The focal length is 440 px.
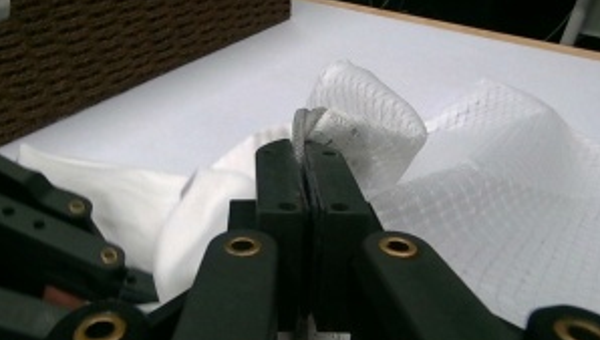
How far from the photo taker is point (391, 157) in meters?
0.17

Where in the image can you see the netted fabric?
(371, 121)

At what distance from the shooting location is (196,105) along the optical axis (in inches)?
14.48

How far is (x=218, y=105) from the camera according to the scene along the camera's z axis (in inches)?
14.47

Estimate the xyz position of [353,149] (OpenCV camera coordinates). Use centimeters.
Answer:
(1.8, -0.7, 15.7)

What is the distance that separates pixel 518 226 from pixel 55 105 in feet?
1.13

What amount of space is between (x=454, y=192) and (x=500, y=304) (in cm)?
6.5

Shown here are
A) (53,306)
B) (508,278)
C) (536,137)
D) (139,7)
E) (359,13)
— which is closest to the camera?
(53,306)

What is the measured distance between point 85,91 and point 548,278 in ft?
1.16

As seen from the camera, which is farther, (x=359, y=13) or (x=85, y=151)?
(x=359, y=13)

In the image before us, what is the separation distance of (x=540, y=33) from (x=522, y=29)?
0.209 feet

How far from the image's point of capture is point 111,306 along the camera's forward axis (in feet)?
0.19

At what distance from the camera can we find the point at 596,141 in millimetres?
317

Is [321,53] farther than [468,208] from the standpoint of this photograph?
Yes

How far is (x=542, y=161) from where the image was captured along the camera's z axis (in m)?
0.28

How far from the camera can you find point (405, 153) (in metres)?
0.18

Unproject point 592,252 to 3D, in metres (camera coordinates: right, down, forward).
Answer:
(0.152, 0.043, 0.245)

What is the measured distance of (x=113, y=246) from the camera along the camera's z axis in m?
0.13
